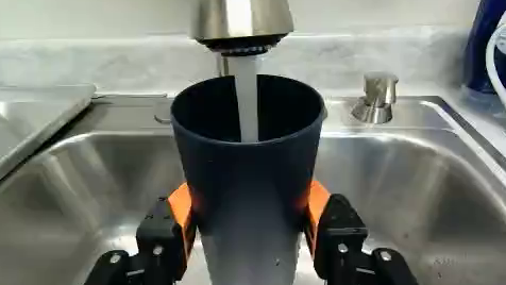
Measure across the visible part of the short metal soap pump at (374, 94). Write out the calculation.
Real size ≈ 6.7 cm
Endpoints: (370, 122), (379, 72)
Apparent size = √((379 - 370)² + (122 - 72)²) = 51 px
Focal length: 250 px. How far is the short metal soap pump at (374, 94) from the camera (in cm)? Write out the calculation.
Distance from the camera = focal length × real size / apparent size = 250 × 6.7 / 51 = 32.8 cm
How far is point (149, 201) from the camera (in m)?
0.431
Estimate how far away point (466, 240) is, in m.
0.274
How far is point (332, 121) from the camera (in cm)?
36.0
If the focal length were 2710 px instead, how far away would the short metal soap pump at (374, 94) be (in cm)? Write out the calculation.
Distance from the camera = focal length × real size / apparent size = 2710 × 6.7 / 51 = 356.0 cm
